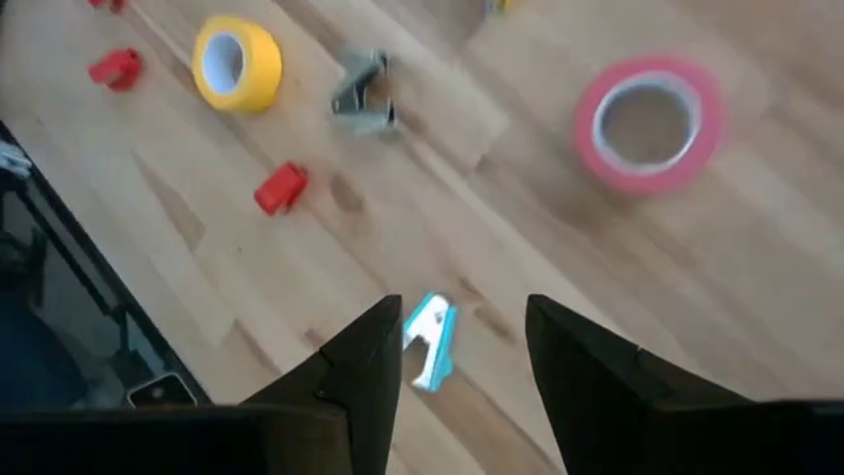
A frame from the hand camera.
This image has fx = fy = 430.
Q1. In the camera view, which horizontal direction from the yellow tape roll at 239,62 is the gripper in?
[1] left [2] right
A1. [2]

Q2. The light blue staple remover at 429,339 needs to end up where the pink tape roll at 649,119 is; how far left/right, up/down and forward/back should it go by the camera's axes?
[1] 11.0 centimetres left / 12.6 centimetres up / 6.9 centimetres back [2] 11.0 centimetres left / 12.6 centimetres down / 6.9 centimetres back [3] 11.0 centimetres right / 12.6 centimetres down / 6.9 centimetres back [4] 11.0 centimetres right / 12.6 centimetres up / 6.9 centimetres back
A2. [4]

Q3. relative to the camera, is the yellow tape roll at 239,62 farther or closer than the pink tape roll at 649,119?
[1] closer [2] farther
A3. [2]

Q4. The light blue staple remover at 429,339 remains still. In the picture, must the yellow tape roll at 239,62 travel down or up to get to it?
[1] down [2] up
A4. [1]

